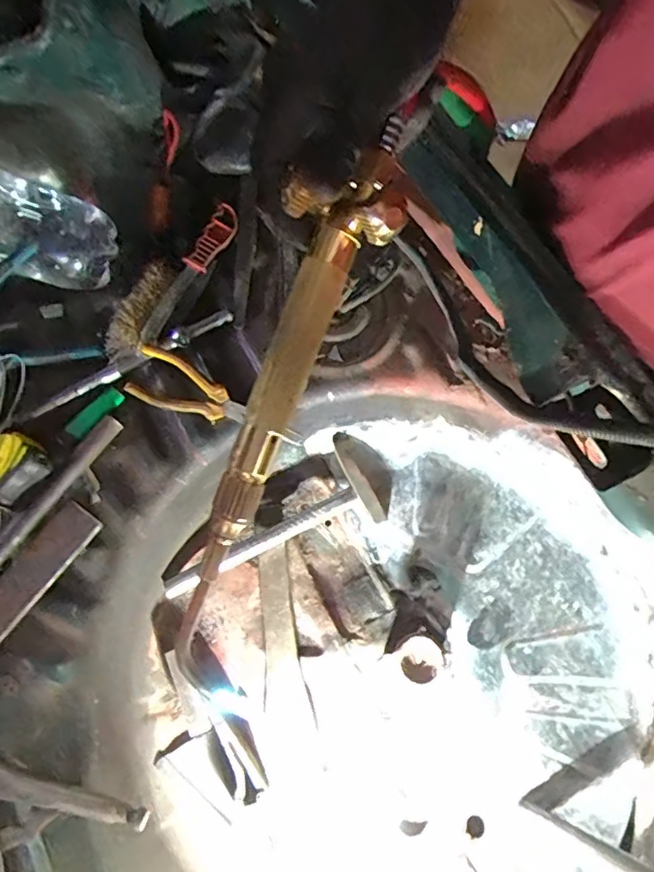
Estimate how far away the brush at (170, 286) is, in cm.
63.9
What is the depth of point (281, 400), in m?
0.302
